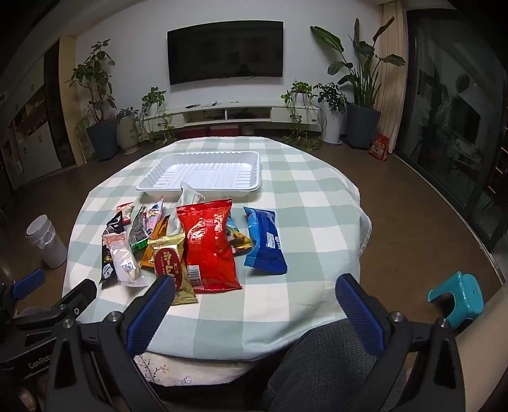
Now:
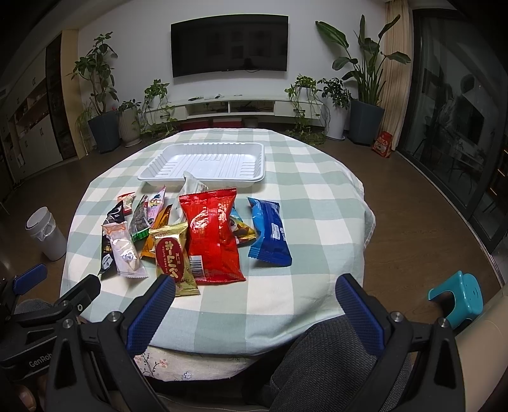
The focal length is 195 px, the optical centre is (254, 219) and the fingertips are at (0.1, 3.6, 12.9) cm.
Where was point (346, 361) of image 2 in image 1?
[342, 365]
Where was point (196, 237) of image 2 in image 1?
[193, 247]
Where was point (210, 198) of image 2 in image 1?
[206, 209]
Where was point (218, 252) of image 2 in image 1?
[215, 261]
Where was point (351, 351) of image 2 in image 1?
[347, 355]
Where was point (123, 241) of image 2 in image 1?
[122, 251]
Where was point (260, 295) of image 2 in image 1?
[257, 302]
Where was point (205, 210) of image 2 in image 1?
[201, 221]
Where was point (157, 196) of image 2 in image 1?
[155, 207]
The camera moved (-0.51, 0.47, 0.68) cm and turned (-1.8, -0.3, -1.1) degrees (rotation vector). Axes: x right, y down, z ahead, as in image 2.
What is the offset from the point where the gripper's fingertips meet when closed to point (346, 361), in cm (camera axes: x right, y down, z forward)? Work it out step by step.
Match in image 1: (342, 365)
Lens distortion: too large to triangulate
Estimated depth ≈ 11.0 cm
Right of the camera ≈ 7.2 cm
Down from the camera ≈ 11.2 cm
From the fingertips = (right, down, depth) − fingertips = (7.2, 11.2, 11.0) − (0.1, 3.6, 12.9) = (7.1, 7.6, -1.9) cm
If I closed now, would that point be between the fingertips? no
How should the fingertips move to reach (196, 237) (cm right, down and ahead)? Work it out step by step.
Match in image 1: (193, 247)
Lens distortion: small
With the camera's turn undone = (193, 247) rotated by (1.8, 0.3, 1.1) degrees = (194, 240)
Parallax in y = 240 − 237 = 3 px, too small to triangulate
Estimated depth ≈ 21.4 cm
Right of the camera ≈ -6.7 cm
Down from the camera ≈ 2.0 cm
From the fingertips = (right, down, depth) − fingertips = (-6.7, 2.0, 21.4) − (0.1, 3.6, 12.9) = (-6.8, -1.6, 8.5) cm
If I closed now, would that point be between the fingertips? no
